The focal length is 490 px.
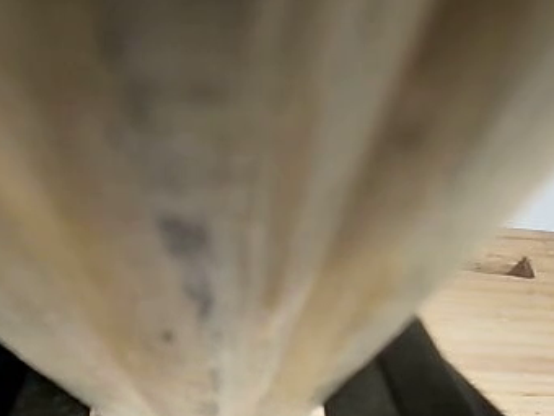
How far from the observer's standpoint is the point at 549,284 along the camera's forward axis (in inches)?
7.37

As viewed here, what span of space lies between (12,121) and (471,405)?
6.2 cm

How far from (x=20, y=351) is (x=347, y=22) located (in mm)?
55

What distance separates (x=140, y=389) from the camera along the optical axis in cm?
6.7

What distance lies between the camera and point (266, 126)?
0.043 meters

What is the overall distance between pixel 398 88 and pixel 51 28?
27mm

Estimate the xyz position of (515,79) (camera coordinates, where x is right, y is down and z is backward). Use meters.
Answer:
(0.020, -0.010, -0.045)

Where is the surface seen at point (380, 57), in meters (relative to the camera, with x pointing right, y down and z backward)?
(0.008, -0.012, -0.041)

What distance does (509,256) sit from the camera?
0.196 meters

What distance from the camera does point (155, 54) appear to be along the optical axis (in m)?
0.038

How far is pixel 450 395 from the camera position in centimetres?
6.5

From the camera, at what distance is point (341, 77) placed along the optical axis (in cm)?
4.1

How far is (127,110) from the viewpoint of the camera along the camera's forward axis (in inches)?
1.58

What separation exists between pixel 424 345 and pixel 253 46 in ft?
0.163

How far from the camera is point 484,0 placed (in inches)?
1.60

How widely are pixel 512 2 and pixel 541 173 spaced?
2.0 centimetres

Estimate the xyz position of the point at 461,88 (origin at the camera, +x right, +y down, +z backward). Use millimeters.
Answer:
(15, -10, -44)
